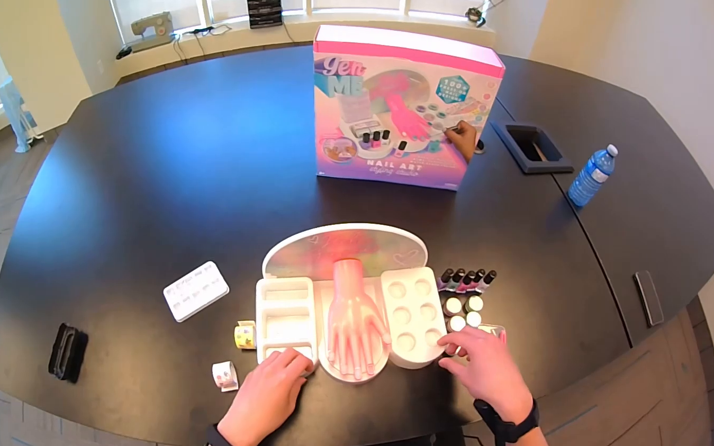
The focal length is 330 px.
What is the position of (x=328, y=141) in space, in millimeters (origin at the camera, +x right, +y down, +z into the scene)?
(-54, -156, 607)

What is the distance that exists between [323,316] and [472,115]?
426 millimetres

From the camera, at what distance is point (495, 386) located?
337 millimetres

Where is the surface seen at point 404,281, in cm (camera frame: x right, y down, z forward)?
(7.7, 9.3, 51.5)

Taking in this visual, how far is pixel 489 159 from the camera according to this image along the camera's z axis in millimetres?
783

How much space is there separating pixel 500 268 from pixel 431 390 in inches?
10.71

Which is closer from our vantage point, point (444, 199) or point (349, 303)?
point (349, 303)

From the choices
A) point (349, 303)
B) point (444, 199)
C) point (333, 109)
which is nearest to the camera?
point (349, 303)

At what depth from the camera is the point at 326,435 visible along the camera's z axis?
40.4cm

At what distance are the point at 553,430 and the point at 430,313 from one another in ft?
4.018

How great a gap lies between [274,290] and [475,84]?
470 millimetres

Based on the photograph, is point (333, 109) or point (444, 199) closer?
point (333, 109)

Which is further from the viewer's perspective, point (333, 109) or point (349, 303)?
point (333, 109)

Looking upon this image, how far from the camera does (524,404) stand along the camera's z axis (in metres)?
0.315

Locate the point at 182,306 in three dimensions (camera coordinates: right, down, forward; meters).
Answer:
(-0.299, 0.143, 0.490)

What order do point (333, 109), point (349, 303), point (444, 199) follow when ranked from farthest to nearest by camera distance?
point (444, 199), point (333, 109), point (349, 303)

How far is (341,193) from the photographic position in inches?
27.71

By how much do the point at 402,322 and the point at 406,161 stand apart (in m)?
0.319

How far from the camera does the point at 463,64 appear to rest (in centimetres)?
45.4

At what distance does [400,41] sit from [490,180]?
1.383 ft

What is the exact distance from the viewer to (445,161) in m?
0.624

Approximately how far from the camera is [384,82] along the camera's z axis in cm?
49.7

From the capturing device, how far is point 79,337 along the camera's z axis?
42.1 cm
